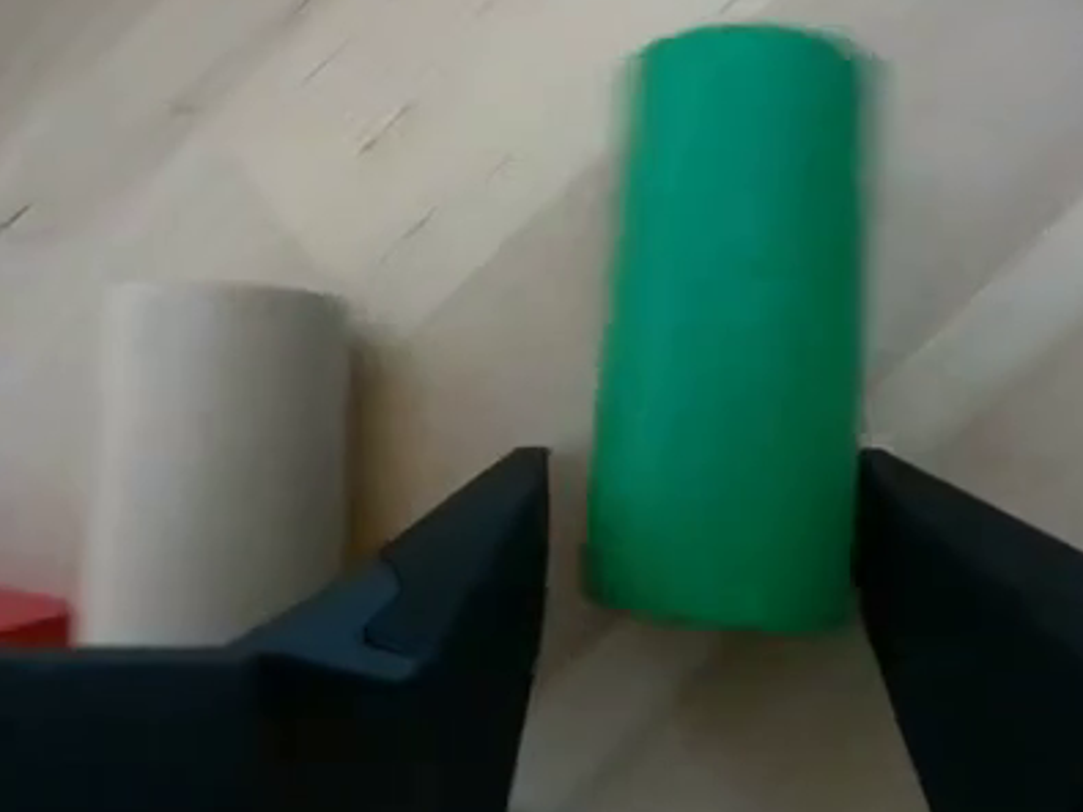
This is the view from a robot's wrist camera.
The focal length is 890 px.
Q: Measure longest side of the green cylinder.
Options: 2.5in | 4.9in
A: 2.5in
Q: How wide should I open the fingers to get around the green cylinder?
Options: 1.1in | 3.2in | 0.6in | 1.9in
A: 1.1in
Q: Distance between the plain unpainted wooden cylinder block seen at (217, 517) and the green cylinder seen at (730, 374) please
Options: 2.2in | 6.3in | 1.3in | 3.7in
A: 2.2in
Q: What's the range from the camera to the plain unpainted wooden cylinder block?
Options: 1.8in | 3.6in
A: 3.6in
